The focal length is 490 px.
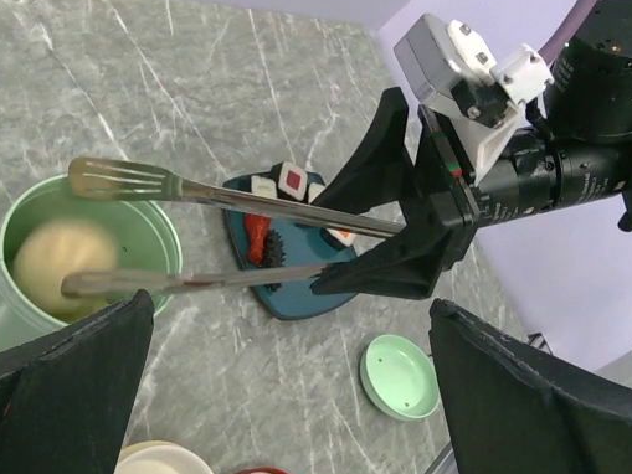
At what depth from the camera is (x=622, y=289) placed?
33.77 inches

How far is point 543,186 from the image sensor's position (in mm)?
289

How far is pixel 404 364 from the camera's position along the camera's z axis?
0.64 m

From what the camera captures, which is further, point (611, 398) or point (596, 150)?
point (596, 150)

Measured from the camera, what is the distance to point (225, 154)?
1.972 feet

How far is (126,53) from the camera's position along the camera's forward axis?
56.0 centimetres

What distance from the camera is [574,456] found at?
68 millimetres

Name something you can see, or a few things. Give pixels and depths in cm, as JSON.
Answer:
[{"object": "beige ball", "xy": [60, 258], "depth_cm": 31.7}, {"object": "mint-green lid", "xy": [401, 374], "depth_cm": 63.3}, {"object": "mint-green pot", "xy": [155, 237], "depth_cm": 34.2}]

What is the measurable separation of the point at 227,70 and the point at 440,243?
0.49 m

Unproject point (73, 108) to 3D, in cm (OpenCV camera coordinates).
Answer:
(-24.5, -13.0, 48.9)

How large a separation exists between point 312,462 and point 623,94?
0.44 m

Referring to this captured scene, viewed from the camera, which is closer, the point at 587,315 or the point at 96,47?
the point at 96,47

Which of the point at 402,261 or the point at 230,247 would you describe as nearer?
the point at 402,261

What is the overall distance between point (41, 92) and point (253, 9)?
398mm

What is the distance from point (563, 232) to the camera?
35.40 inches

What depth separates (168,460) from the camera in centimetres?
38.2

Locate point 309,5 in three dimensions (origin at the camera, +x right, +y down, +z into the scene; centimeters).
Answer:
(-1.1, -39.5, 83.6)

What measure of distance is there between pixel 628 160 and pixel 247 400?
1.264 feet
